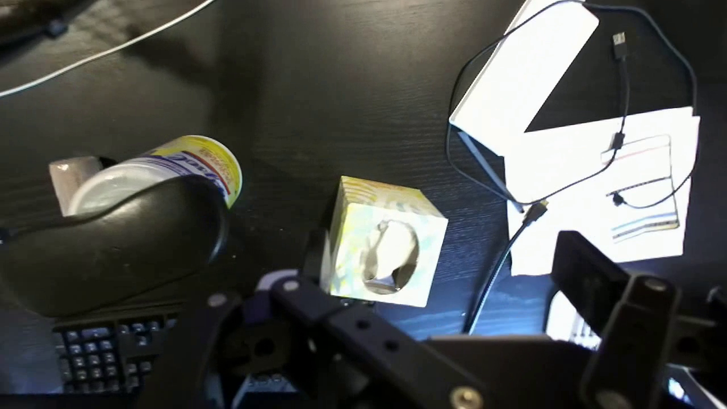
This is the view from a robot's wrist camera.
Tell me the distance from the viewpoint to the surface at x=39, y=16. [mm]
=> approximately 474 millimetres
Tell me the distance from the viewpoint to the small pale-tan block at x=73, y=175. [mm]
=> approximately 488 millimetres
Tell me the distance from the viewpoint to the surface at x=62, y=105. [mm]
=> approximately 502 millimetres
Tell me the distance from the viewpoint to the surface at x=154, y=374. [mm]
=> approximately 84 millimetres
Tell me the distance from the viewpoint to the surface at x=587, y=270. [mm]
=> approximately 138 millimetres
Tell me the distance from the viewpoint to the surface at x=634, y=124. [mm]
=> approximately 586 millimetres
